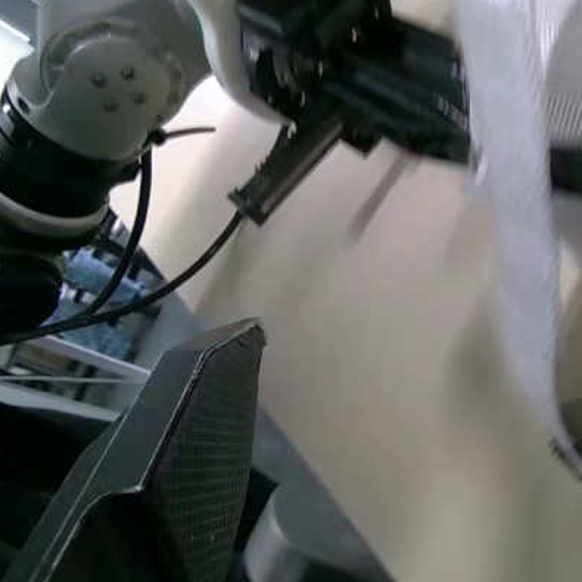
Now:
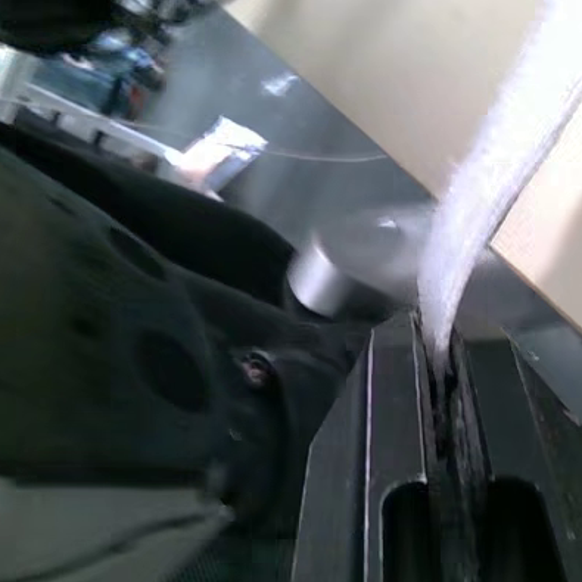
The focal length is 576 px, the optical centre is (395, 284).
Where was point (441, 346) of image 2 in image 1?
moved
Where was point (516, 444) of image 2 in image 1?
on the gripper
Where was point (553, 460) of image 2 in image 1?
on the gripper
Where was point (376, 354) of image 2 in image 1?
on the gripper
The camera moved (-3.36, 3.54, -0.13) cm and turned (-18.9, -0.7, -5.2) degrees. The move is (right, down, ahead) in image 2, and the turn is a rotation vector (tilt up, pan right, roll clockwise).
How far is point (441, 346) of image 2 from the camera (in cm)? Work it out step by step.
Same point in image 1: it moved, so can't triangulate
Estimated depth ~ 8.2 cm
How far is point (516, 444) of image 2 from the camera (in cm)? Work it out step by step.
Same point in image 1: it moves with the camera, so can't triangulate
Estimated depth ~ 6.5 cm
